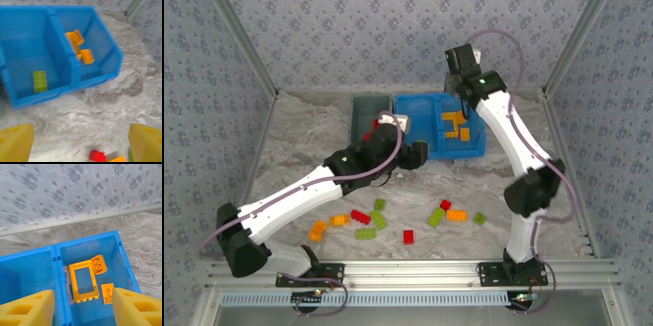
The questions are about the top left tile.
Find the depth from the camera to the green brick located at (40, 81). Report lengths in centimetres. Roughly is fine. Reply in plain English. The depth is 35 centimeters.
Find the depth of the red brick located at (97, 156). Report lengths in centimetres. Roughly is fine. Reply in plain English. The depth is 31 centimeters.
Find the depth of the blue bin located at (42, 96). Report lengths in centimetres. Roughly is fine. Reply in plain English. The depth is 30 centimeters.
